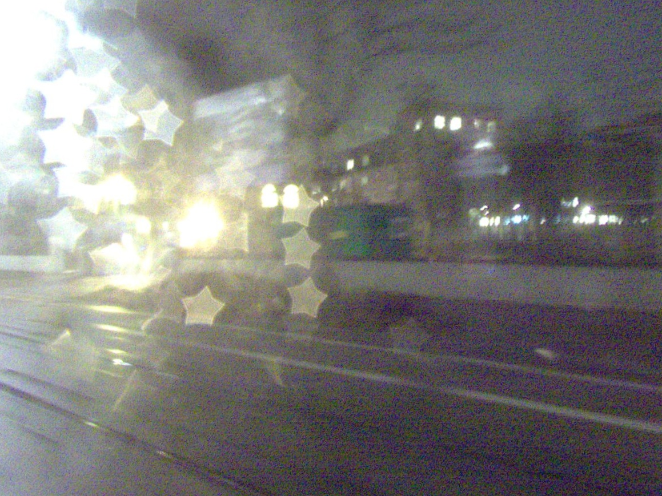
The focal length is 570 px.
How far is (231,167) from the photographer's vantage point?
67.4 ft

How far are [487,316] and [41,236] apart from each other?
127 feet

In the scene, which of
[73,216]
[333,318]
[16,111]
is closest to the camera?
[333,318]

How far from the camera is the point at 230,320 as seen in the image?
1217 cm

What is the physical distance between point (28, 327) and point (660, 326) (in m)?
11.4

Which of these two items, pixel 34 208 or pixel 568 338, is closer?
pixel 568 338

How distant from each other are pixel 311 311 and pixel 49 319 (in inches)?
229

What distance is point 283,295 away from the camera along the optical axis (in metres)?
12.4

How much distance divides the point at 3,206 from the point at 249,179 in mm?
39235

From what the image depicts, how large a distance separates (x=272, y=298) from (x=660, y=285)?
775 cm

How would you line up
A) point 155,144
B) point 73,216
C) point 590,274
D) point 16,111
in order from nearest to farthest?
point 590,274 → point 155,144 → point 73,216 → point 16,111

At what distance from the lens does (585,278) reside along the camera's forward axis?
39.5 feet

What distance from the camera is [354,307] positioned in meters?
10.7

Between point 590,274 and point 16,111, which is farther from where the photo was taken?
point 16,111

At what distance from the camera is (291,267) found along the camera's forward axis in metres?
17.8

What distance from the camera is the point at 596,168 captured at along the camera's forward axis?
17.4m

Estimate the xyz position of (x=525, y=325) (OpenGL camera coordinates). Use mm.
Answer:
(3334, -1296, -9821)

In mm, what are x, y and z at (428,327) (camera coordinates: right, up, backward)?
(1664, -1310, -9762)

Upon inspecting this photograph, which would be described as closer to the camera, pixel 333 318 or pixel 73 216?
pixel 333 318

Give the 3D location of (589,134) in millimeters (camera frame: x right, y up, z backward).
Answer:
(7671, 3265, -16893)

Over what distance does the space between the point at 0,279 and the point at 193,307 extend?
1958cm

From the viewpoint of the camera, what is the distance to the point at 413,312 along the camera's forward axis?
410 inches

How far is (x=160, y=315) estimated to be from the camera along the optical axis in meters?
13.4
